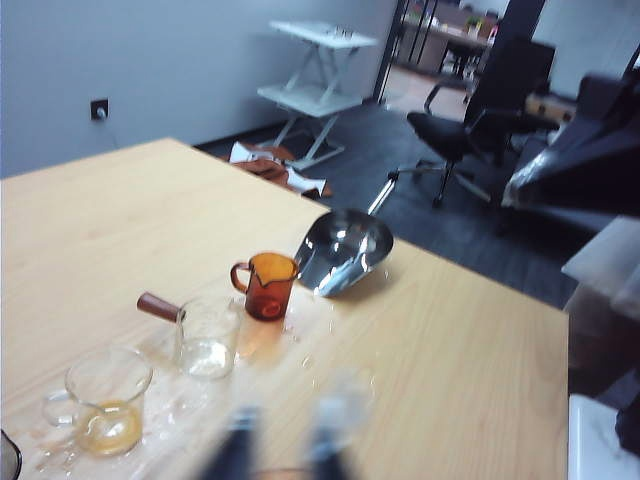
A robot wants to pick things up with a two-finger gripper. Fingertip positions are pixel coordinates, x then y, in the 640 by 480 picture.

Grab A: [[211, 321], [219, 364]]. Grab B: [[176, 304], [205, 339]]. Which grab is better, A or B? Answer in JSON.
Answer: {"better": "B", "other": "slips"}

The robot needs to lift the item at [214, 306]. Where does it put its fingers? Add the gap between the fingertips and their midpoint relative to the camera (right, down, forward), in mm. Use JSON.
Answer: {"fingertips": [[134, 307], [207, 322]], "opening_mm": 75, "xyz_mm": [-161, 76, 467]}

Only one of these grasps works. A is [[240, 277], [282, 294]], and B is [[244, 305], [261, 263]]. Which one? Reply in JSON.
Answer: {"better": "B", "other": "too_narrow"}

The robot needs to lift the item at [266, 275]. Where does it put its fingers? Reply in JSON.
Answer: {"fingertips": [[226, 274], [298, 290]]}

